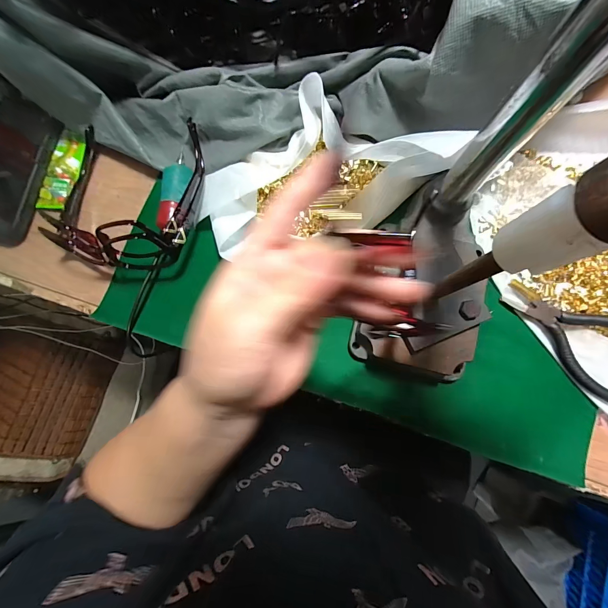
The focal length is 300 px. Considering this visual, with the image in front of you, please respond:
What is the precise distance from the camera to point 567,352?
294 millimetres

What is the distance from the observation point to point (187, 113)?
0.315 meters

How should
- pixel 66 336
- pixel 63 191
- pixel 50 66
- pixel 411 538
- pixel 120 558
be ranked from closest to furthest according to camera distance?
1. pixel 120 558
2. pixel 411 538
3. pixel 50 66
4. pixel 63 191
5. pixel 66 336

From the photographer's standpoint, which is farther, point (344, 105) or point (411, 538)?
point (344, 105)

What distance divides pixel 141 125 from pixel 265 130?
0.489ft

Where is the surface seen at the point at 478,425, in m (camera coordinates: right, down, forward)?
(0.173, 0.120, 0.295)

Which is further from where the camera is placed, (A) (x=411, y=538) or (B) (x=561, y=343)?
(B) (x=561, y=343)

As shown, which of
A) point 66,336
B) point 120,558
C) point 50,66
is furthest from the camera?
point 66,336

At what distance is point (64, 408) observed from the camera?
70.8 cm

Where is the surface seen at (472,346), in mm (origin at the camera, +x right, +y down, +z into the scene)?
(157, 40, 279)

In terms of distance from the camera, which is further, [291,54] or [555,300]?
[291,54]

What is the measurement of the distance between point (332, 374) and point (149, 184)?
30.7 cm

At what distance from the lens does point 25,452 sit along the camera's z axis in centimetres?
67.9

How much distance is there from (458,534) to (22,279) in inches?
19.60

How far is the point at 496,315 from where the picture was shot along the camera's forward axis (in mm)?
307

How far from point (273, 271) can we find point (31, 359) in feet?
2.789

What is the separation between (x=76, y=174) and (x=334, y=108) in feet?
0.998

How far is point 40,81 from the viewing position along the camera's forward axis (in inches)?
11.48

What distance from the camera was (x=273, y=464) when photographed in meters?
0.332

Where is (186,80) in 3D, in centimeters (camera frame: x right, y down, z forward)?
(-11.7, -22.2, 29.7)

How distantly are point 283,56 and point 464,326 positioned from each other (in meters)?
0.379

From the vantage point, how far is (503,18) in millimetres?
194

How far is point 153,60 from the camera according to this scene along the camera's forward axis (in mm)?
289
